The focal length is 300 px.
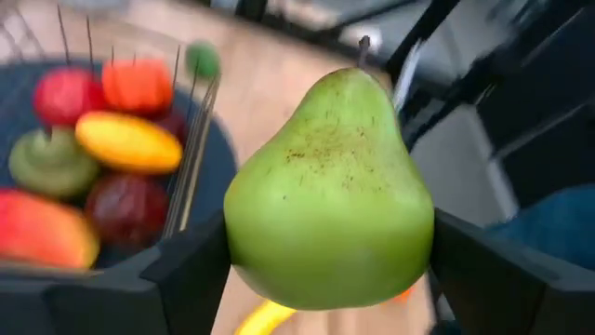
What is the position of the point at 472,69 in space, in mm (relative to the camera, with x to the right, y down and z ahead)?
(454, -265, 784)

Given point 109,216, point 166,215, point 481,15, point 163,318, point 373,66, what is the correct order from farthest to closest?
point 481,15 → point 373,66 → point 166,215 → point 109,216 → point 163,318

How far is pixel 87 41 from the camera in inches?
18.41

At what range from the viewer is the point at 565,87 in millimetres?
1818

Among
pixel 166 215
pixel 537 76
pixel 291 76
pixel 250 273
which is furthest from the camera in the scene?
pixel 537 76

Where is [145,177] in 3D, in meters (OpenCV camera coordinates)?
(-0.170, 0.008, 0.329)

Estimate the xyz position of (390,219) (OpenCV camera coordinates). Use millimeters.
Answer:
(25, 14, 84)

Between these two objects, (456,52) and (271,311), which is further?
(456,52)

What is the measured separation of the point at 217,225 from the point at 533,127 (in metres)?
2.46

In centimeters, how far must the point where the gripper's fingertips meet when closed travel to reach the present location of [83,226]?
29.7

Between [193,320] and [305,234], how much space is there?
0.116 ft

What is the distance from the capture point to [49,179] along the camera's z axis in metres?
0.30

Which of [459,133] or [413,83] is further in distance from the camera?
[459,133]

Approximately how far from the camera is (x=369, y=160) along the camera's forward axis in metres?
0.09

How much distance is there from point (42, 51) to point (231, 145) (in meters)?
0.29

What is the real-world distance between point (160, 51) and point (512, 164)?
2322mm

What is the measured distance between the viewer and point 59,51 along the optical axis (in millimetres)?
439

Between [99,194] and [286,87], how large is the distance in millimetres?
386

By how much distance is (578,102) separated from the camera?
1.73 m

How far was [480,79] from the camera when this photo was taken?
76.5 centimetres

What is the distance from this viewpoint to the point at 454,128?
2267 millimetres

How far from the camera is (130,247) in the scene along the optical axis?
0.33 meters

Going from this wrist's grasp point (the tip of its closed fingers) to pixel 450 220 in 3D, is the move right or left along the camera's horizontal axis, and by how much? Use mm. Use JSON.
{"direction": "right", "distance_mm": 36}

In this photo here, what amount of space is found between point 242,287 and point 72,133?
25.7cm

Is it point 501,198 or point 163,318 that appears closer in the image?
point 163,318

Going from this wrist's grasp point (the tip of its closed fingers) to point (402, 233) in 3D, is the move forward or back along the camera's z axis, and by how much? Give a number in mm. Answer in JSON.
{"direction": "back", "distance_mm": 24}

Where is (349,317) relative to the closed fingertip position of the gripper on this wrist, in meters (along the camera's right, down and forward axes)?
(0.057, 0.182, 0.298)
